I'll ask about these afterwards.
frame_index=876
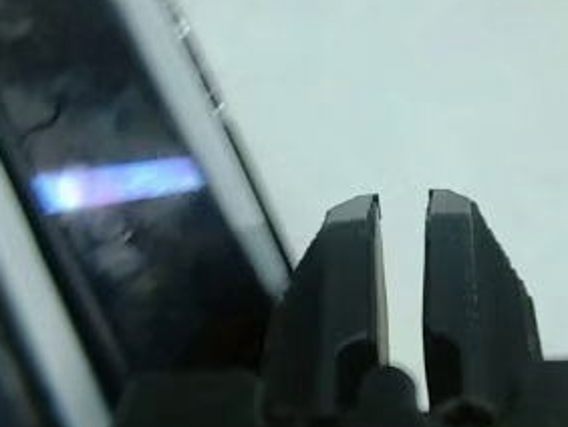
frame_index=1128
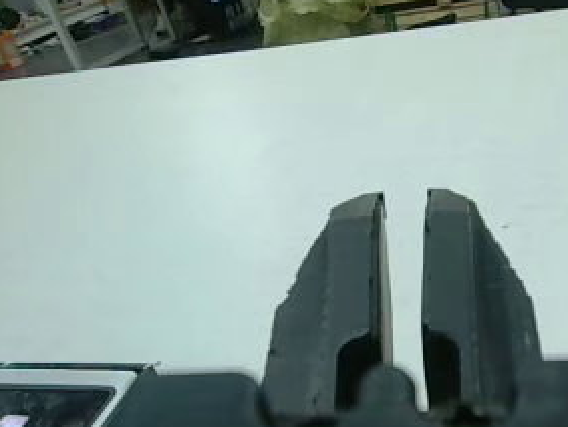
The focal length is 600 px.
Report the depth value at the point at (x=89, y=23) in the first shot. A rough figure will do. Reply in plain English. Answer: About 11 centimeters from the camera.
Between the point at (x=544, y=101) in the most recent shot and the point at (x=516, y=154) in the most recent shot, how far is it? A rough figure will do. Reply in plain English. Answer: About 8 centimeters, straight-line.
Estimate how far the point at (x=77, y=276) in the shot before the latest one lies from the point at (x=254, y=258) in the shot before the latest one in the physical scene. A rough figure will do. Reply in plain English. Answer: About 3 centimeters apart.
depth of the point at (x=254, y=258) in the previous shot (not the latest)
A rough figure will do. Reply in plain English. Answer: 11 centimeters, roughly.
